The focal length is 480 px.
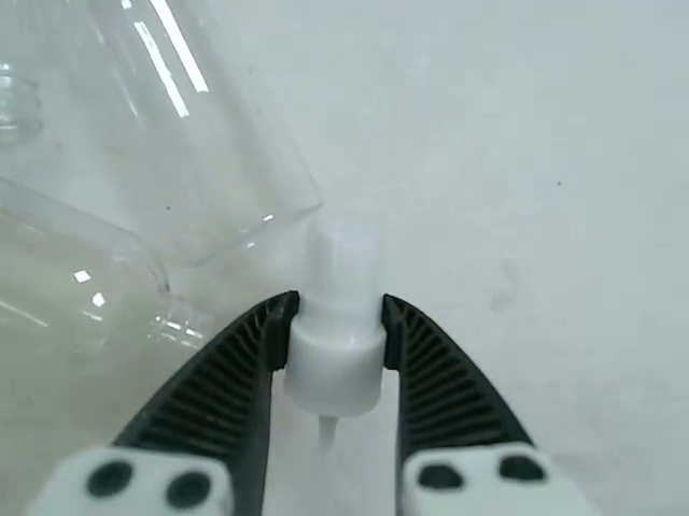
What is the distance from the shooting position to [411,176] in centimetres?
17.4

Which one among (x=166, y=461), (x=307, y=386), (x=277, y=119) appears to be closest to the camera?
(x=166, y=461)

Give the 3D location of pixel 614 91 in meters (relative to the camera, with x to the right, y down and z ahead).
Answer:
(0.099, -0.063, 0.185)

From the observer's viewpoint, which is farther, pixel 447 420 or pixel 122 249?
pixel 122 249

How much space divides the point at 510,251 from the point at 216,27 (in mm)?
131

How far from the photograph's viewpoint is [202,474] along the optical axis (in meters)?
0.073

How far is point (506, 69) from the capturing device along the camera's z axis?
18.1 cm

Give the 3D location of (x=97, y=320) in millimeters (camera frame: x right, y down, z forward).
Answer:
(-82, 20, 155)

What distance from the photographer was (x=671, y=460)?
0.593 ft

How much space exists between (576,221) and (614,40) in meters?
0.073

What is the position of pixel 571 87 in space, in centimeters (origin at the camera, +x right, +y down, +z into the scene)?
(8.2, -6.4, 18.3)

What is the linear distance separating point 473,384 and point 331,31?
135mm

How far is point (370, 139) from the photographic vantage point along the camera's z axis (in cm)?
17.3

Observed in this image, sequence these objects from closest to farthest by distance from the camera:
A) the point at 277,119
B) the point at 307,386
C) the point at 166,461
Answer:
the point at 166,461
the point at 307,386
the point at 277,119

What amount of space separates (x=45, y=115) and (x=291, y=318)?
0.360 feet

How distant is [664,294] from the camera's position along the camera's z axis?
7.22 inches

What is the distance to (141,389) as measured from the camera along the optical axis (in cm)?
15.7

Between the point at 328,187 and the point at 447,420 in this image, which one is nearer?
the point at 447,420

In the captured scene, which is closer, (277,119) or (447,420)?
(447,420)

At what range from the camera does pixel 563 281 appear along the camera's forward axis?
0.588 feet

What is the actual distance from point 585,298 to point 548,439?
53 millimetres

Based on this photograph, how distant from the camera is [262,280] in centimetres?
16.4
